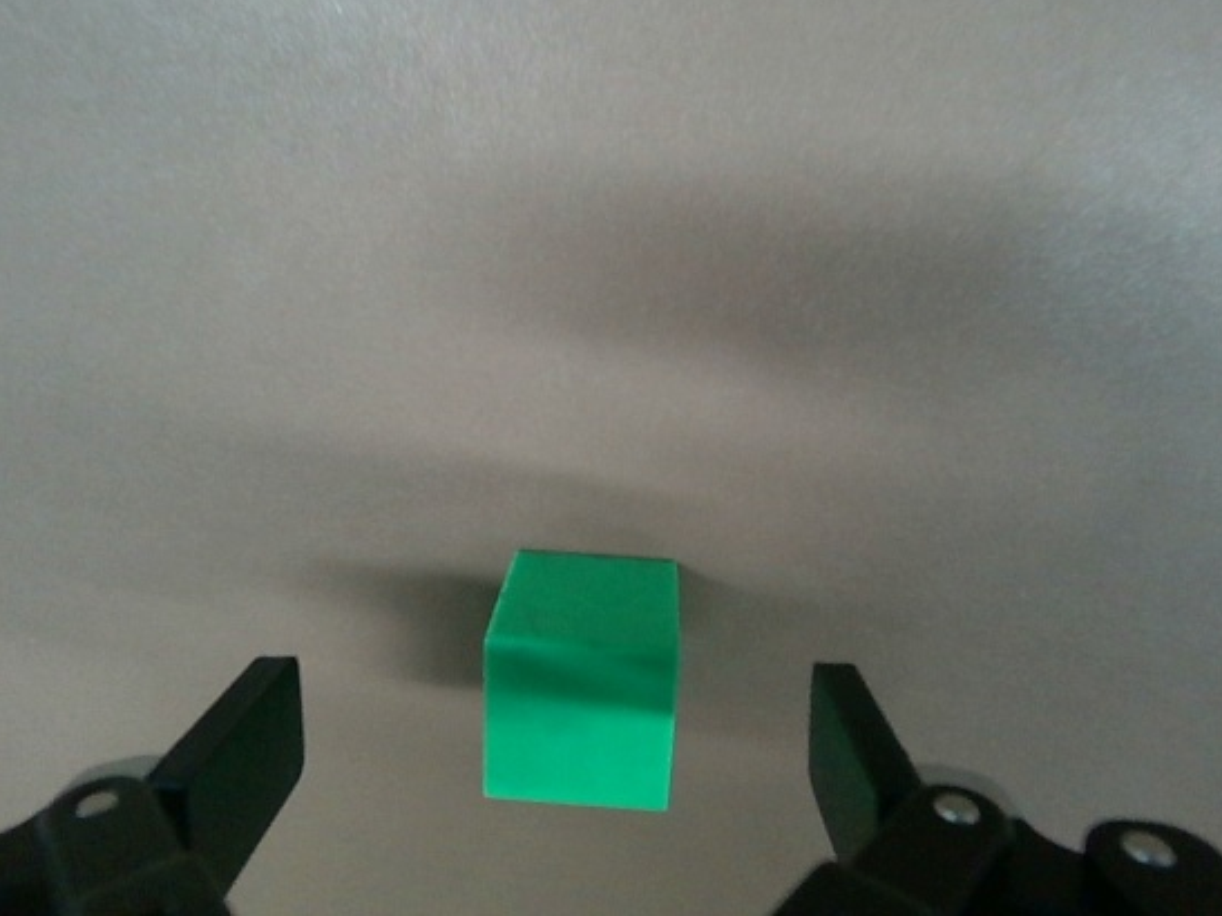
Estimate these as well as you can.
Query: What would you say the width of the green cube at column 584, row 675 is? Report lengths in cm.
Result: 3.4 cm.
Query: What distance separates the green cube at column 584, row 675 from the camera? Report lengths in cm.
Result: 14.9 cm.
